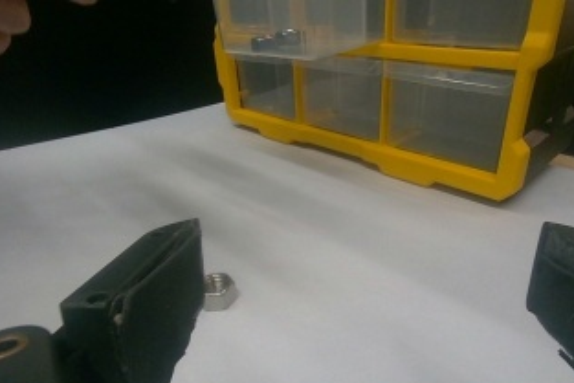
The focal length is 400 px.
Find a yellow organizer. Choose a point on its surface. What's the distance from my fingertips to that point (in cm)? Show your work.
Where the fingertips would meet: at (357, 242), depth ≈ 11.2 cm
Yellow organizer: at (477, 180), depth ≈ 32.7 cm
Ahead = object depth - fingertip depth = 32.7 - 11.2 = 21.5 cm
Right of the fingertips ≈ 11.6 cm
Down from the fingertips ≈ -3.9 cm
Total distance = √(ahead² + right² + down²) = √(21.5² + 11.6² + (-3.9)²) = 24.7 cm
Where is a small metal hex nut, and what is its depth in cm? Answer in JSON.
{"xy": [220, 292], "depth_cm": 23.3}
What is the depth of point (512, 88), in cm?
28.7
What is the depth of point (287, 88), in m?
0.469
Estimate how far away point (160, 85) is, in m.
0.645
